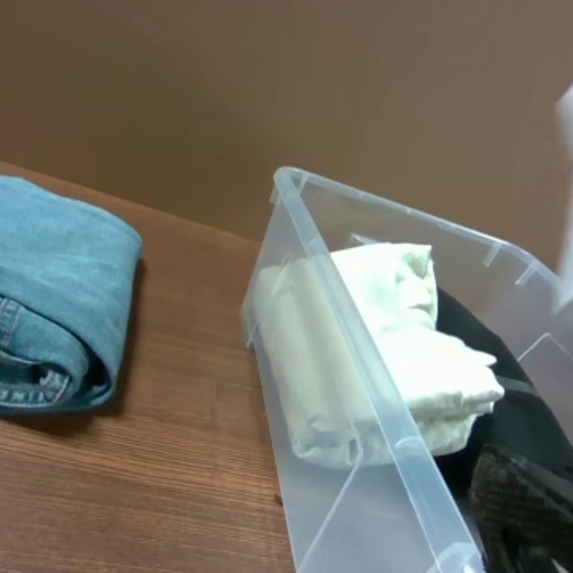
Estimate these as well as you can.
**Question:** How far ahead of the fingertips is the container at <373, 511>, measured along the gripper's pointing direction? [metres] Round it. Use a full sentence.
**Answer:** The approach depth from the fingertips to the container at <373, 511> is about 0.08 m.

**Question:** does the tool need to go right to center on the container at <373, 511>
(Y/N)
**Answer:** Y

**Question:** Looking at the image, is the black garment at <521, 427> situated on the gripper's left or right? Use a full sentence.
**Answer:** Aligning the TCP with the black garment at <521, 427> requires a shift to the right.

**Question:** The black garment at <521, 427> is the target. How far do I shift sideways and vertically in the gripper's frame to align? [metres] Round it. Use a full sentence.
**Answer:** In the end effector's frame, pointing the fingers straight at the black garment at <521, 427> calls for a shift of 0.19 m to the right and 0.15 m down.

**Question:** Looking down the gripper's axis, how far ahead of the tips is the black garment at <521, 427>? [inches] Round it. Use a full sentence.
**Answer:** Projected onto the approach axis, the distance from the fingertips to the black garment at <521, 427> comes to 7 in.

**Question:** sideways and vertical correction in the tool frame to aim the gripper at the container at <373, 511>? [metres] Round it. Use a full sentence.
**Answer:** The sideways and vertical offset from the gripper's axis to the container at <373, 511> is 0.06 m to the right and 0.11 m down.

